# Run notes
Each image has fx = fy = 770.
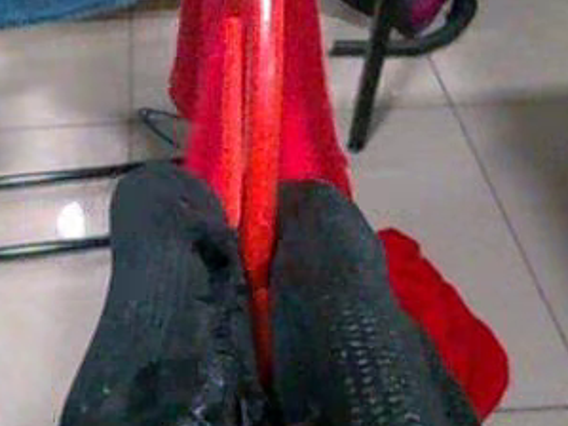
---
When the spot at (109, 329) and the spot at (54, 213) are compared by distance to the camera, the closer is the spot at (109, 329).
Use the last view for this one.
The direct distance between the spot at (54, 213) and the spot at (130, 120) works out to 21cm.
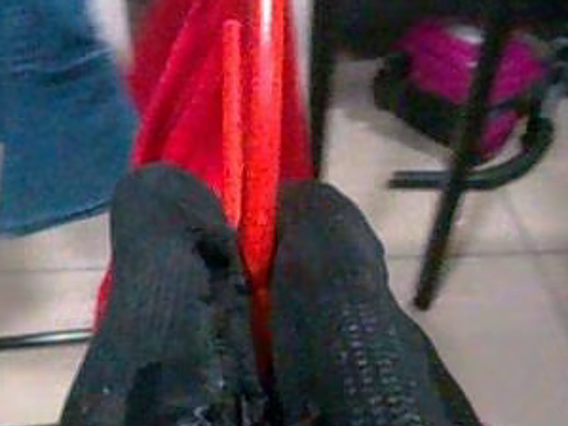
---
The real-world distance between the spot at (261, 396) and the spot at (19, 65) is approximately 48cm.
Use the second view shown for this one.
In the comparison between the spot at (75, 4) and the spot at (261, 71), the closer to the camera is the spot at (261, 71).
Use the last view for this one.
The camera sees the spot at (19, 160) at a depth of 52cm.
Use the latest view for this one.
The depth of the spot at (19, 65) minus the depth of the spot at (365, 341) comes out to 43cm.
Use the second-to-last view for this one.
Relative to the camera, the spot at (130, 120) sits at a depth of 120cm.
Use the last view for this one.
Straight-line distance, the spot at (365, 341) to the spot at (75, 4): 46cm.
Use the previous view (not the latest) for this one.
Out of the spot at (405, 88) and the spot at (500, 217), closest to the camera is the spot at (500, 217).
